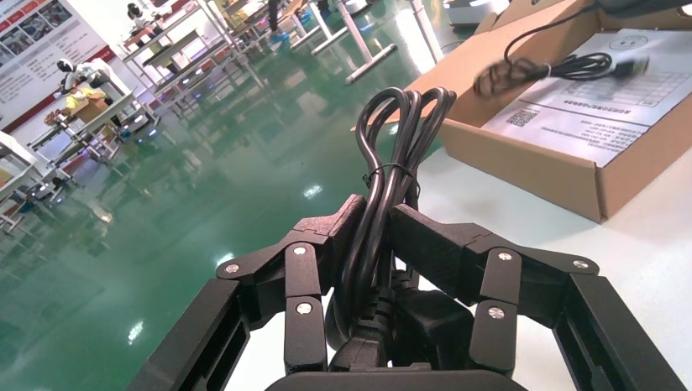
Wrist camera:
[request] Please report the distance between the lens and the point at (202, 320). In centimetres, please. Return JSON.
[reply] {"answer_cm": 9.4}
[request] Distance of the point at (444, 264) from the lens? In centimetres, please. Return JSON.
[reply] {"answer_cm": 12.9}
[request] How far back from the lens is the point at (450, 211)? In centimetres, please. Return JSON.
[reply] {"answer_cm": 35.4}
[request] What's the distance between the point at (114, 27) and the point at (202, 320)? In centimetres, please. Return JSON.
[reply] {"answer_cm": 670.8}
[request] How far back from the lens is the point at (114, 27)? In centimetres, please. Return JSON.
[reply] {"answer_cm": 533.2}
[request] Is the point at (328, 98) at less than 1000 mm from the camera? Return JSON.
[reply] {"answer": false}
